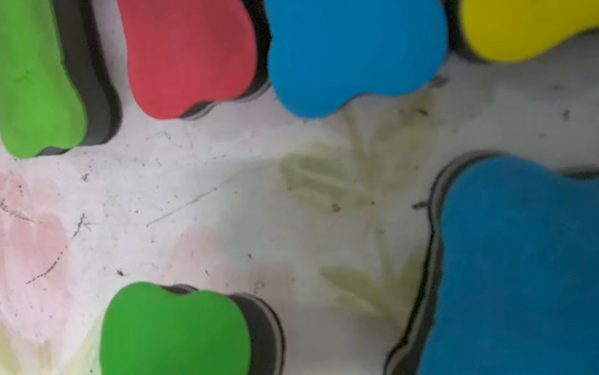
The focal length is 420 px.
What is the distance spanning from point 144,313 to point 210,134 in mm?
60

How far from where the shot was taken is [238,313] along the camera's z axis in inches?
3.24

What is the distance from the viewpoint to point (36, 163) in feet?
0.475

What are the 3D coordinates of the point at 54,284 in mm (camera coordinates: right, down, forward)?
(-100, 37, 153)

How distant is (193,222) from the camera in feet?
0.445

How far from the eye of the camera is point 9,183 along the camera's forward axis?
0.149 m

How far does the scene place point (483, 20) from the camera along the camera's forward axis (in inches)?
3.81

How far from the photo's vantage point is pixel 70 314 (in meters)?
0.153

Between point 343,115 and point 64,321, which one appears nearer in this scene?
point 343,115

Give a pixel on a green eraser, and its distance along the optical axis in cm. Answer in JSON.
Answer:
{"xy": [171, 369], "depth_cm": 8.2}

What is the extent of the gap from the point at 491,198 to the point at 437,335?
3.1cm

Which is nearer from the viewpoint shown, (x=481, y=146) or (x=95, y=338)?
(x=481, y=146)

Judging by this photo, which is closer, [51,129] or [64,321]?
[51,129]

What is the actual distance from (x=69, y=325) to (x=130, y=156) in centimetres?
7.6

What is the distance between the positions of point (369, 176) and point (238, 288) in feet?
0.167

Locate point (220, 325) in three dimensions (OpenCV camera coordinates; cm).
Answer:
(-1.6, 2.6, 8.2)

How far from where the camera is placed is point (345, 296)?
5.12 inches

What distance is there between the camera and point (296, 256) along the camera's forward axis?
13.1cm
